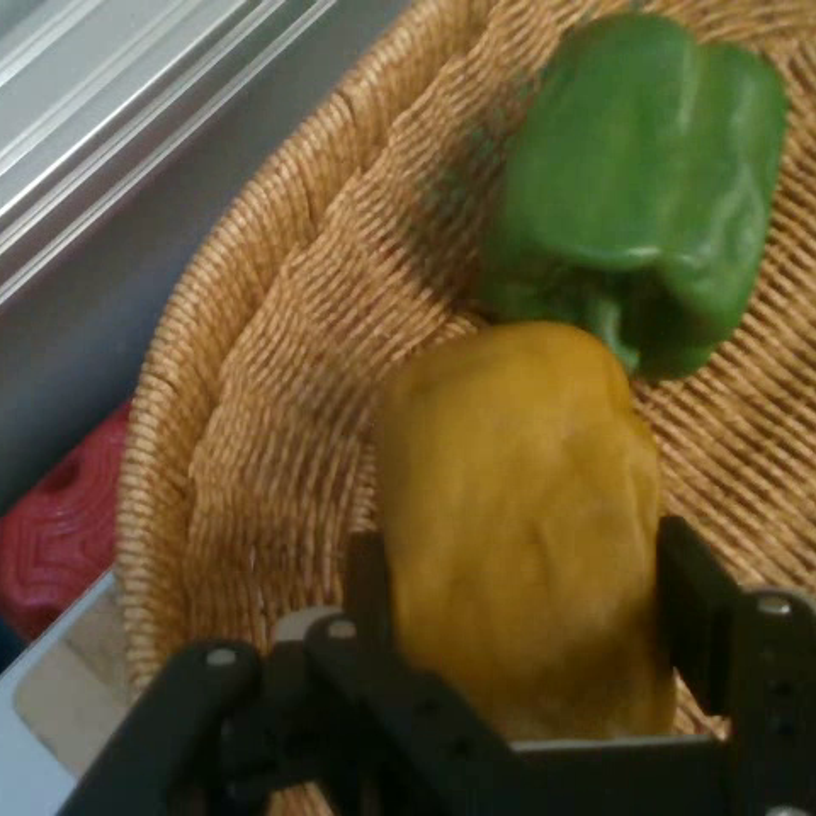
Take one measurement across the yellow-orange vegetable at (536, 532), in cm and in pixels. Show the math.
Real span ≈ 4.6 cm
Endpoints: (384, 544), (659, 524)
Span in pixels = √((659 − 384)² + (544 − 524)²) = 276 px
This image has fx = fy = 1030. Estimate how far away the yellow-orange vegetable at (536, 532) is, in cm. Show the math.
Distance = focal length × real span ÷ span in pixels = 1030 × 4.6 ÷ 276 = 17.2 cm
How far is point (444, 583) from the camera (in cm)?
16.7
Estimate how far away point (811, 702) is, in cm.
11.3
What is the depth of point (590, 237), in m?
0.24
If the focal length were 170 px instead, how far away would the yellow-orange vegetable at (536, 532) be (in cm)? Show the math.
Distance = focal length × real span ÷ span in pixels = 170 × 4.6 ÷ 276 = 2.8 cm
